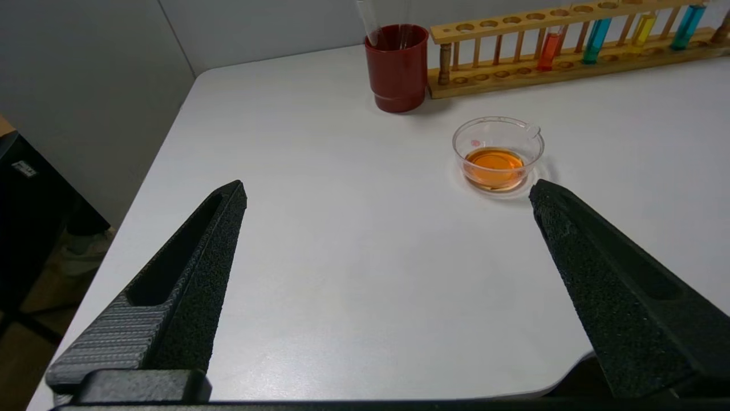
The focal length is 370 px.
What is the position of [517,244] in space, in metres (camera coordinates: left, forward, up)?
(-0.140, 0.330, -0.037)

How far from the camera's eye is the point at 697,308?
0.071 m

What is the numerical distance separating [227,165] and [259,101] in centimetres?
14.5

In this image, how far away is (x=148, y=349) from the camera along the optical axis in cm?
6.6

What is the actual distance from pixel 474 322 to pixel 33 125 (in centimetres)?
96.0

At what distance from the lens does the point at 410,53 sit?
44.5 centimetres

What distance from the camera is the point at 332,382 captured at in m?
0.270

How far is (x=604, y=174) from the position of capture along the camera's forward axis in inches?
14.62

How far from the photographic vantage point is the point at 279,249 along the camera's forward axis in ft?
1.196

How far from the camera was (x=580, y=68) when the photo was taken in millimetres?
489

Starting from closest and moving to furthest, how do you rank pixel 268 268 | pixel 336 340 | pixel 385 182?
pixel 336 340
pixel 268 268
pixel 385 182

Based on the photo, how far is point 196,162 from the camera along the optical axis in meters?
0.484

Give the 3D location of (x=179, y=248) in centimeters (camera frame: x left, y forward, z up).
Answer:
(4.4, 8.9, -1.1)

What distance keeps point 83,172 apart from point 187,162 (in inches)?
22.98

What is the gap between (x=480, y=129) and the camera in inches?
16.49

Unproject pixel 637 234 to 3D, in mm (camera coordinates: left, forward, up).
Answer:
(-241, 319, -28)

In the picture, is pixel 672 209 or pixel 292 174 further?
pixel 292 174

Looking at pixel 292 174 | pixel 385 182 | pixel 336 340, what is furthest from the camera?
pixel 292 174

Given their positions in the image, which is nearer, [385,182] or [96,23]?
[385,182]

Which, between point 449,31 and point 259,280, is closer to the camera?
point 259,280

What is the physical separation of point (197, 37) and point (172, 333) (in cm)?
71.8

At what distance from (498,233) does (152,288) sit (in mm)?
315

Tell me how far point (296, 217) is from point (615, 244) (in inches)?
13.03
